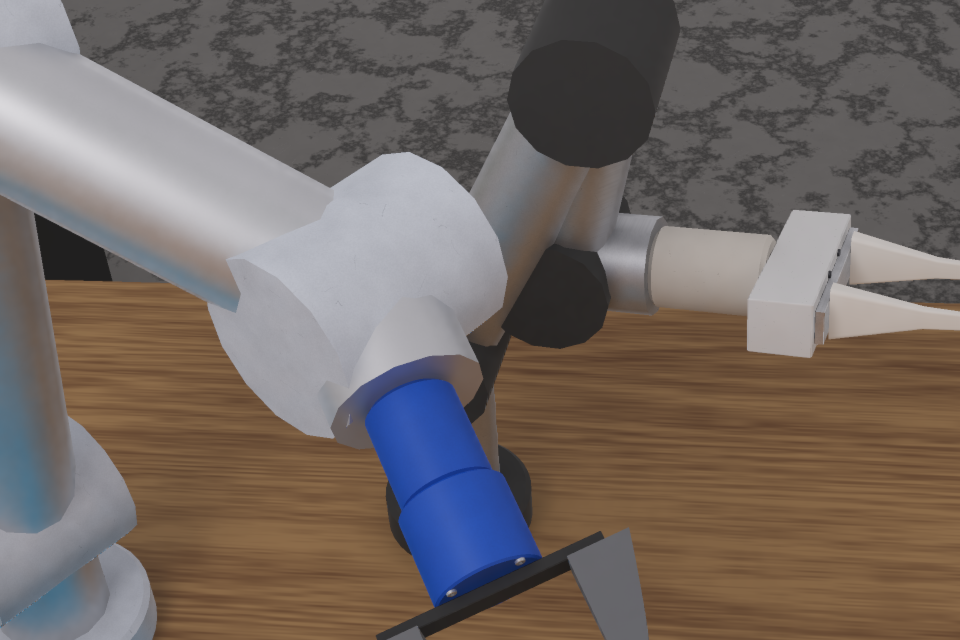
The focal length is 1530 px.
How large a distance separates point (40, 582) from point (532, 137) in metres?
0.448

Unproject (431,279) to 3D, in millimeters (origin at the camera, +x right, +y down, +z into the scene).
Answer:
(-24, -20, 754)

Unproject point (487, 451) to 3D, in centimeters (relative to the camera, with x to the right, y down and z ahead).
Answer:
(0.6, 9.7, 113.4)

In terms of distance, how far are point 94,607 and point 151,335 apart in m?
0.361

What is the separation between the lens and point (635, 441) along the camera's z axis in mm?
1263

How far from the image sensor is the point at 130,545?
1.205 meters

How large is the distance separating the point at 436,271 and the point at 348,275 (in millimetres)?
49

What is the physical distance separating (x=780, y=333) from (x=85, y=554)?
0.492m

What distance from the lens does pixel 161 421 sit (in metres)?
1.312

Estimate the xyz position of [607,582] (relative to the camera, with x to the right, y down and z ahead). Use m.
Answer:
(0.058, 0.118, 0.690)

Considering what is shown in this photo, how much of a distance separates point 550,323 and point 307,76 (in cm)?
258.6

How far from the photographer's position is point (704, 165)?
3.162m

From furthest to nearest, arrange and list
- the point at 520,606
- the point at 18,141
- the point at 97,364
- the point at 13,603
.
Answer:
the point at 97,364, the point at 520,606, the point at 13,603, the point at 18,141

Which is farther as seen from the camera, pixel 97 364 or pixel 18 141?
pixel 97 364

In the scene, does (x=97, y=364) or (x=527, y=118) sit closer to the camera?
(x=527, y=118)

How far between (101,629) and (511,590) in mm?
497

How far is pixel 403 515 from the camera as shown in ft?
2.344

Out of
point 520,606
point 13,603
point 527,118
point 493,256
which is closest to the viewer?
point 493,256

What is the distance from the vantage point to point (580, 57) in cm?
85.8

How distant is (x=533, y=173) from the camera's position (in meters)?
0.935

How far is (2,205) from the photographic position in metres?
0.804

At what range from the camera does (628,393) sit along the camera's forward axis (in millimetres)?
1307

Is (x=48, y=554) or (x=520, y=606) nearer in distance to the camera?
(x=48, y=554)
